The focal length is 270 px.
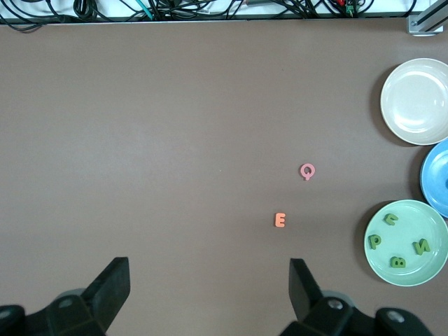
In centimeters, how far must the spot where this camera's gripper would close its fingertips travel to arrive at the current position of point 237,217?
47.3

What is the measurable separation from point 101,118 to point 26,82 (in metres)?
0.19

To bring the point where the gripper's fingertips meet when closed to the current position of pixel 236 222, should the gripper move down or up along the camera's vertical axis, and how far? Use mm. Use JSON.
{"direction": "down", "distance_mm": 58}

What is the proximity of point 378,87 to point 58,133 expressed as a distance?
2.484ft

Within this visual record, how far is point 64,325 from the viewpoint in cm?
8.7

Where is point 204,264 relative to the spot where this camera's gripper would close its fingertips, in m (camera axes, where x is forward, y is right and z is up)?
(0.469, -0.042, -0.158)

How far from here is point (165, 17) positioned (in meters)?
0.63

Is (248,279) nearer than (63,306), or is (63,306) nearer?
(63,306)

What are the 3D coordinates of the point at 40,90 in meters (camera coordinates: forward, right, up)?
(0.624, -0.432, 0.188)

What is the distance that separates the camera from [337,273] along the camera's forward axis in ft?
2.09

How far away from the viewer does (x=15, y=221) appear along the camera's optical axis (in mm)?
623

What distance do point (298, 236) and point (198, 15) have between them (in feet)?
1.86

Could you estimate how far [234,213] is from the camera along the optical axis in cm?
63.3

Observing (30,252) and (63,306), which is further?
(30,252)

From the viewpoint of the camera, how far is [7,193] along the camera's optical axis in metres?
0.62

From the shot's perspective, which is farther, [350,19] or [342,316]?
[350,19]

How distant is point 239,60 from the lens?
632 millimetres

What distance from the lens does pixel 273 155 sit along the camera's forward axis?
63.4 centimetres

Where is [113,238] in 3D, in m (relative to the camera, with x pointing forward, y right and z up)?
(0.629, -0.262, -0.157)

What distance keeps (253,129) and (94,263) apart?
1.592 feet

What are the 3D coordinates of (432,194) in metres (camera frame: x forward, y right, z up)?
(0.626, 0.481, -0.054)

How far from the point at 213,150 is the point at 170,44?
0.877 feet

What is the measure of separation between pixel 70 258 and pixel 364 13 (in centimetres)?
90.0

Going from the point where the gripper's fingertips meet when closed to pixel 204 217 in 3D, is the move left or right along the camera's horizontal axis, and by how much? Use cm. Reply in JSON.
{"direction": "left", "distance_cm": 4.0}

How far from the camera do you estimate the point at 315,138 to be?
636mm
